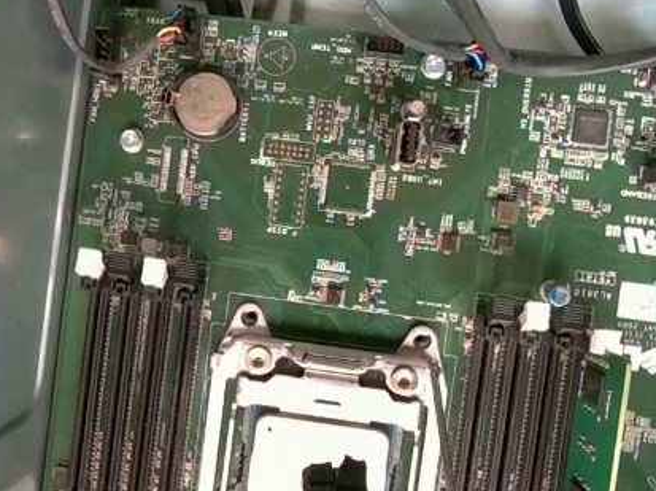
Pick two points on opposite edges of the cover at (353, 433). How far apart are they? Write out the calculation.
Real size: about 7.8 cm
Edges: (205, 417), (445, 444)
Size in pixels = sqrt((445 - 205)^2 + (444 - 417)^2) = 242 px
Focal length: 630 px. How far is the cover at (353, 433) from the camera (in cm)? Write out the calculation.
Depth = focal length * real size / size in pixels = 630 * 7.8 / 242 = 20.3 cm
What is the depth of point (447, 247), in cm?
20.1
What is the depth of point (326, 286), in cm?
20.4
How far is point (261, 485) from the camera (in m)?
0.198
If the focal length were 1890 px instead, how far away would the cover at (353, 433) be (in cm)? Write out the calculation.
Depth = focal length * real size / size in pixels = 1890 * 7.8 / 242 = 60.9 cm
